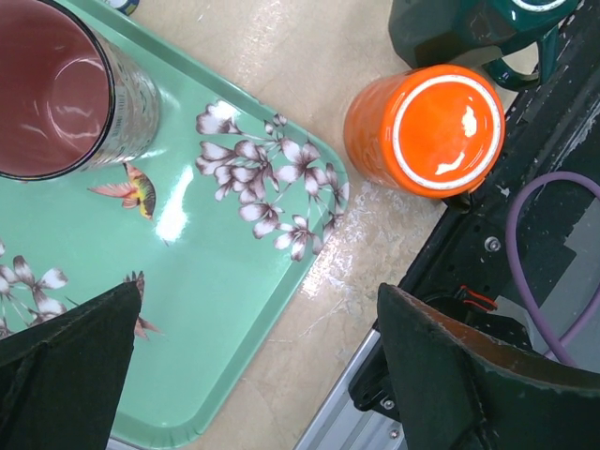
**depth of the point at (181, 136)**
The camera's distance to the point at (181, 136) comes out to 311 millimeters.

**depth of the point at (487, 242)**
The camera's distance to the point at (487, 242) comes out to 359 millimeters.

**depth of the point at (307, 419)**
The camera's distance to the point at (307, 419) comes out to 383 millimeters.

**depth of the point at (594, 265)**
The camera's distance to the point at (594, 265) comes out to 378 millimeters.

**depth of the point at (451, 182)**
The camera's distance to the point at (451, 182) comes out to 263 millimeters.

**depth of the point at (137, 222)**
The camera's distance to the point at (137, 222) comes out to 321 millimeters.

**Camera distance of the point at (5, 105)?**
The camera sees the point at (5, 105) at a depth of 232 millimeters.

**Compute the norm of the vector from the point at (307, 419) to the point at (451, 182).**
The straight-line distance between the point at (307, 419) and the point at (451, 182) is 261 millimeters.

